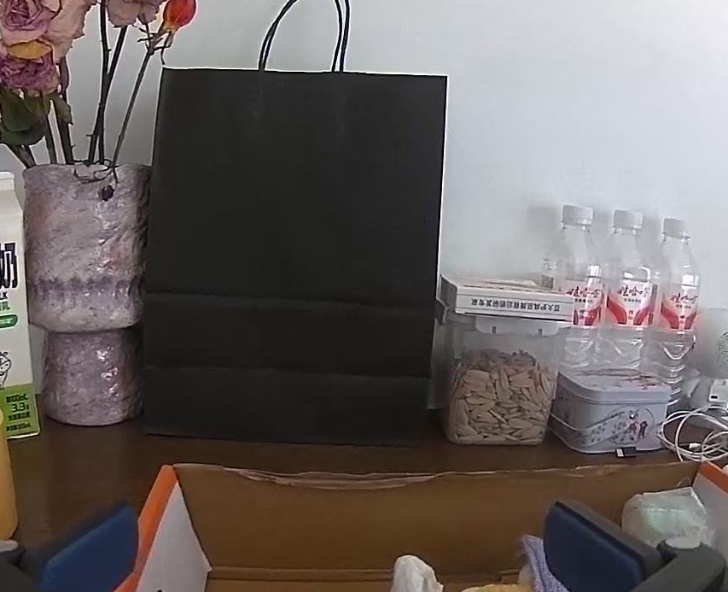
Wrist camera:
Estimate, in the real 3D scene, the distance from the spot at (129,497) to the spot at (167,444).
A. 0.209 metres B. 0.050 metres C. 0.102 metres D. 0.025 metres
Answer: C.
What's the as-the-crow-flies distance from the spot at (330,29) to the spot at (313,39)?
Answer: 0.020 metres
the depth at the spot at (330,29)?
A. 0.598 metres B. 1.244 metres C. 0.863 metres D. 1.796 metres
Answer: A.
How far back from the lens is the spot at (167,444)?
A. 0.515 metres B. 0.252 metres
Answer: A.
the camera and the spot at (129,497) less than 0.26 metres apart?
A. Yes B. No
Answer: B.
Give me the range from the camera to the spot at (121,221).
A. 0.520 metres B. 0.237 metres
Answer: A.
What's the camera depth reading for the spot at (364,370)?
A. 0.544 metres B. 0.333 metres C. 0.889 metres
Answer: A.
